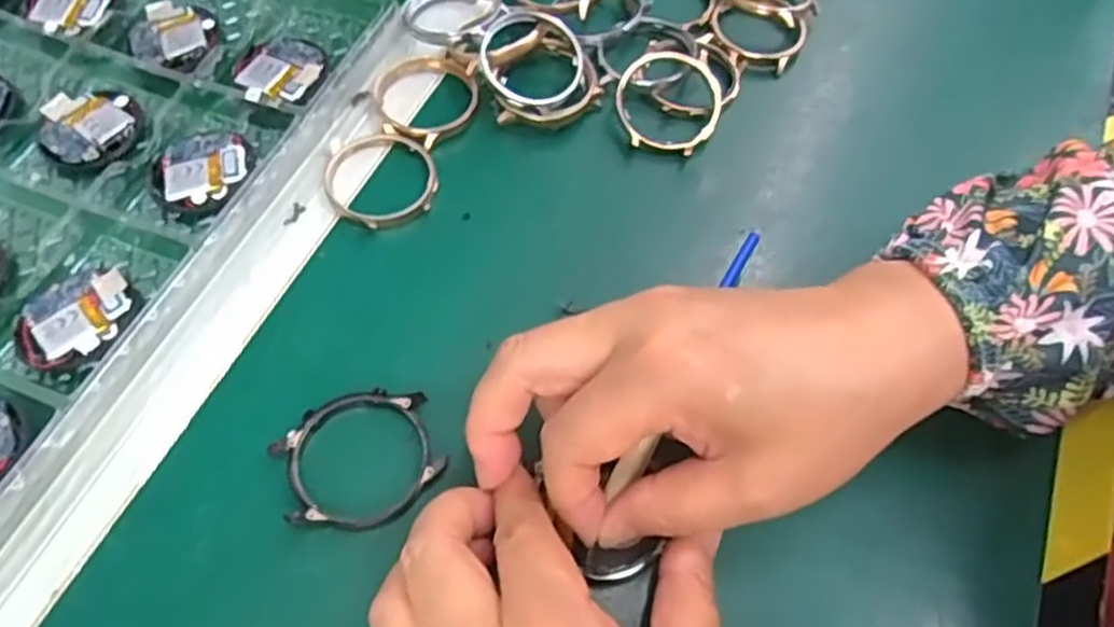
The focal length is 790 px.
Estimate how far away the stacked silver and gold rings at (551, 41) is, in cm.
35.1
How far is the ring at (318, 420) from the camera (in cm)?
26.8
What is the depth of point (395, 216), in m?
0.324
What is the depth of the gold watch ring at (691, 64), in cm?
34.9
